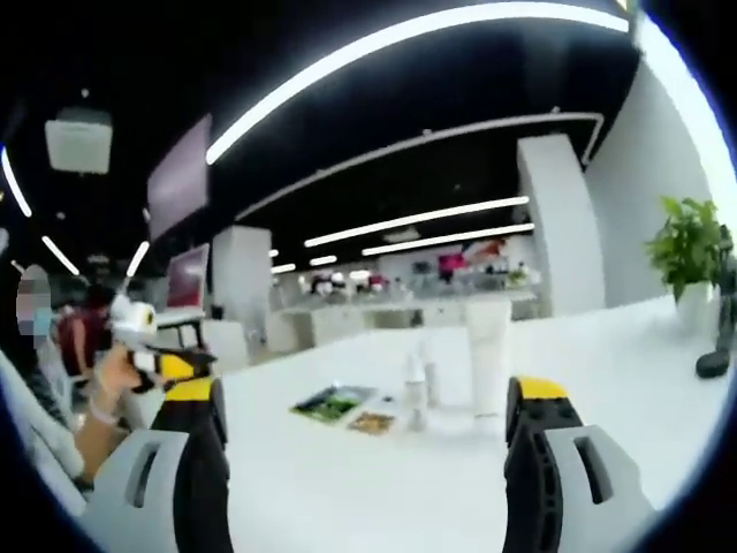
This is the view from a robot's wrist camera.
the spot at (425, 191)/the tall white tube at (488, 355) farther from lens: the spot at (425, 191)
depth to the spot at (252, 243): 14.2 feet
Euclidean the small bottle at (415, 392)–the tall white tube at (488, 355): 0.4 feet
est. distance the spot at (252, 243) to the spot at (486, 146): 14.0 feet
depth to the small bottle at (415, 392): 1.0 feet
